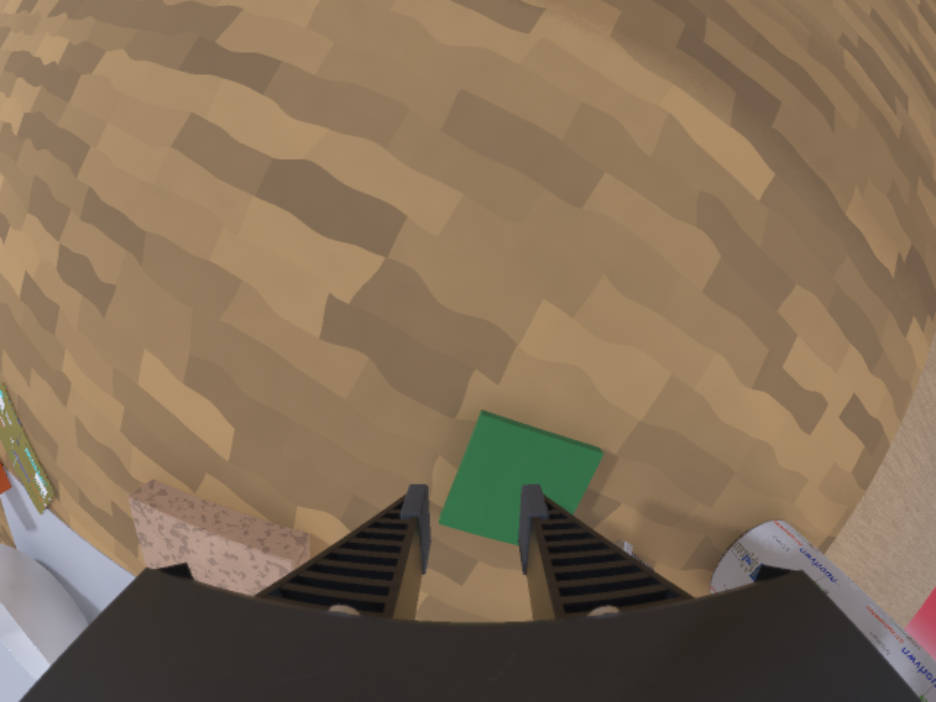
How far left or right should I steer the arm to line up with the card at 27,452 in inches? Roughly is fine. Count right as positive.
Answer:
-12
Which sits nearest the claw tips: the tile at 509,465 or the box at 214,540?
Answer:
tile
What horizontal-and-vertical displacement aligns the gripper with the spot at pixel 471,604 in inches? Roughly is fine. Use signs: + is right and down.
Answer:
(0, 3)
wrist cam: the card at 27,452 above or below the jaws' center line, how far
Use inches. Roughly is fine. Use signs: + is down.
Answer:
1
